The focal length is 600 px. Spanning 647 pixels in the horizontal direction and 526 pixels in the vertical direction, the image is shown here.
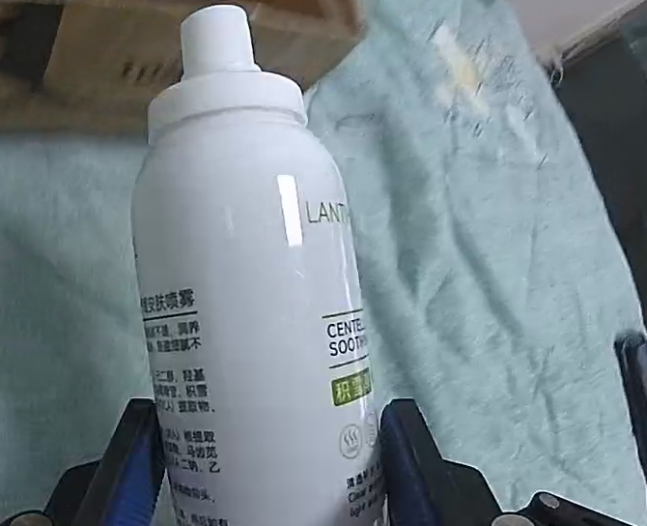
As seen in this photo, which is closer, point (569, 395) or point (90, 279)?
point (90, 279)

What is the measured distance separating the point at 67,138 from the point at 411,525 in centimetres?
16.3

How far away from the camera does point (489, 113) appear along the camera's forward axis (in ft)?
1.381

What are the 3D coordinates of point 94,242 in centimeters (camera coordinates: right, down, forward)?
(-7.4, -0.7, 18.3)

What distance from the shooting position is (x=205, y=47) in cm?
11.1

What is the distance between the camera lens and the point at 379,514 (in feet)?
0.376

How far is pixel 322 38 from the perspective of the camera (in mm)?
188

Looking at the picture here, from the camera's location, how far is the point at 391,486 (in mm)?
114

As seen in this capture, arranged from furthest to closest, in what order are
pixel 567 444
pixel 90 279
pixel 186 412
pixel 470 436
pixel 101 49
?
pixel 567 444, pixel 470 436, pixel 90 279, pixel 101 49, pixel 186 412

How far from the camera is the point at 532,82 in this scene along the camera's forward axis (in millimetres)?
520

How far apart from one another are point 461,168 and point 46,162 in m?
0.246

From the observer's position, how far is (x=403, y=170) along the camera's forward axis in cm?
28.2

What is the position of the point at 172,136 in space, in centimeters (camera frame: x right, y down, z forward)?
(-2.8, -2.3, 10.6)

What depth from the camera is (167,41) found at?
159mm

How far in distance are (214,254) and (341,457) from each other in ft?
0.147

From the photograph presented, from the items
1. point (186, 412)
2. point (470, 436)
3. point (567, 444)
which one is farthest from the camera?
point (567, 444)

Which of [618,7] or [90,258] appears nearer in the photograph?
[90,258]

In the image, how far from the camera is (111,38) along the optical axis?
0.482 ft

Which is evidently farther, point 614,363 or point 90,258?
point 614,363

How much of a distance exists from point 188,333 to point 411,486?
4.9 centimetres

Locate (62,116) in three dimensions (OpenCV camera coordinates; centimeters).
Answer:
(-8.4, -4.7, 17.5)

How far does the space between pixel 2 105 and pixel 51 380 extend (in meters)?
0.084

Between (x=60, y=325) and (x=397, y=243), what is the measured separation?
5.97 inches
